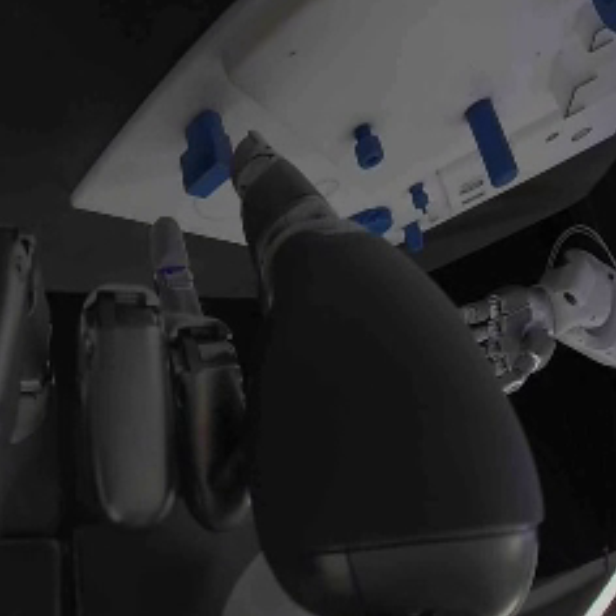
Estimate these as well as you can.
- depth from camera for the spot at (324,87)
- about 13.0 centimeters
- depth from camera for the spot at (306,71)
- about 11.9 centimeters
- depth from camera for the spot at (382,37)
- about 11.3 centimeters
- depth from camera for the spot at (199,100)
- about 13.0 centimeters
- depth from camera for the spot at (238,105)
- about 14.2 centimeters
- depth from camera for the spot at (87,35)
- about 8.8 centimeters
